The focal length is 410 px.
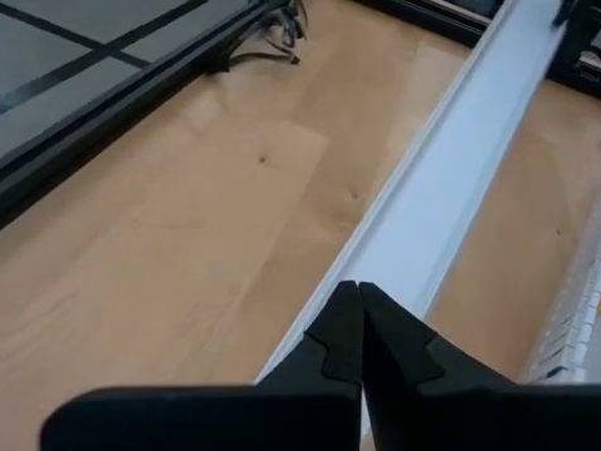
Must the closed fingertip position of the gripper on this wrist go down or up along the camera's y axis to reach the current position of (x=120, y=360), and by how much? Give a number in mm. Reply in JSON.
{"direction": "down", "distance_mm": 40}

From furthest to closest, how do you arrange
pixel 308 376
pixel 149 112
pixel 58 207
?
1. pixel 149 112
2. pixel 58 207
3. pixel 308 376

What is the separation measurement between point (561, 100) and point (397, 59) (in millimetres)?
238

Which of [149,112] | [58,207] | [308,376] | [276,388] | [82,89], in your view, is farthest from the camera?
[82,89]

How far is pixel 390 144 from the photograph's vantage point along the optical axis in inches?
13.83

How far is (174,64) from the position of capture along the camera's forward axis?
32.5 cm

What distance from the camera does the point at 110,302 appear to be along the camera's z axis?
20.2cm

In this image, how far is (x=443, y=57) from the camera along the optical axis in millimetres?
521

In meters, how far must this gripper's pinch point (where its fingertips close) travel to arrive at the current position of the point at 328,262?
0.140

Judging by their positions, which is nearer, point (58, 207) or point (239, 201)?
point (58, 207)

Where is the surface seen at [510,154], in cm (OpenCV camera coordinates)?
(20.9, -7.0, 39.0)

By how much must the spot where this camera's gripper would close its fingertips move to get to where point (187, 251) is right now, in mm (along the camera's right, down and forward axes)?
(-80, -6, 123)

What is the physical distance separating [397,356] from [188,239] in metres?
0.189

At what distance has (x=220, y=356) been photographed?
19.5 centimetres

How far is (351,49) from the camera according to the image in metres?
0.467

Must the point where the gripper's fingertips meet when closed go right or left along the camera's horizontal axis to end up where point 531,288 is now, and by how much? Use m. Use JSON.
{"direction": "right", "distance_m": 0.143}

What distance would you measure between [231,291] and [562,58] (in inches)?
23.37

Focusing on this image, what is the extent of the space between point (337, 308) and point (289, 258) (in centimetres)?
15.8

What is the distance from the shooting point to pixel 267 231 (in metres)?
0.254

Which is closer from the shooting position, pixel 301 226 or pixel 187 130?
pixel 301 226

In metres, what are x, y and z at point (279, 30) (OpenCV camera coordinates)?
(-0.022, -0.213, 0.446)

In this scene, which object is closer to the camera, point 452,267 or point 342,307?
point 342,307

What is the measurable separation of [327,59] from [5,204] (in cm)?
33.1

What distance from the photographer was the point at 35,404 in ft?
0.548

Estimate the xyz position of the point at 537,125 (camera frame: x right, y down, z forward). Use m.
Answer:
(0.274, -0.115, 0.449)

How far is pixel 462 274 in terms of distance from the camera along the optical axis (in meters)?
0.265

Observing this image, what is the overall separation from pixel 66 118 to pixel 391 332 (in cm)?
25.4
